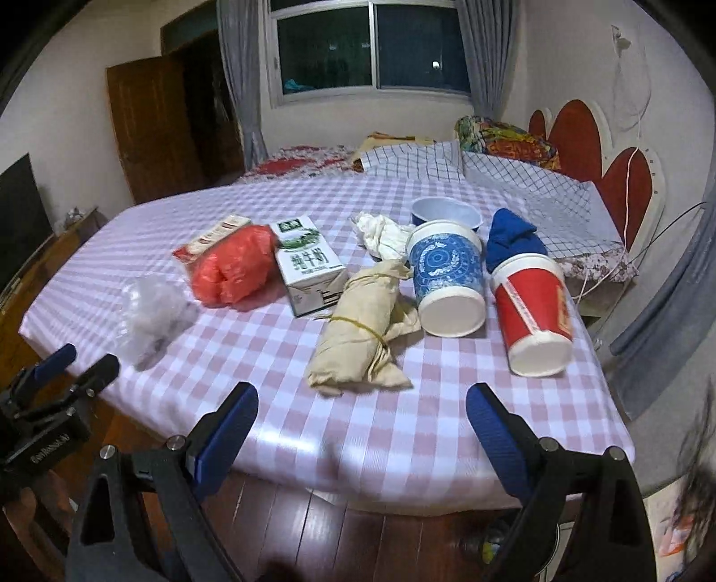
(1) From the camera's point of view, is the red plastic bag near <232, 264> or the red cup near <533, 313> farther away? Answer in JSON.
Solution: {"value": "red plastic bag"}
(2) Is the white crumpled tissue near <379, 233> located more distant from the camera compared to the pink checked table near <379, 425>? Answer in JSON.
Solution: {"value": true}
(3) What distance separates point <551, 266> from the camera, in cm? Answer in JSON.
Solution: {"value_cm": 18.2}
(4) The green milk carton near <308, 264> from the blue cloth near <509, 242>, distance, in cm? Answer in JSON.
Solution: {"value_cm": 20.0}
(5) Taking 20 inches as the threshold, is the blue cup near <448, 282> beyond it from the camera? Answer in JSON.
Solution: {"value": false}
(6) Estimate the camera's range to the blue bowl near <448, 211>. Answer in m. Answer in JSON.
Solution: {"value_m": 0.315}
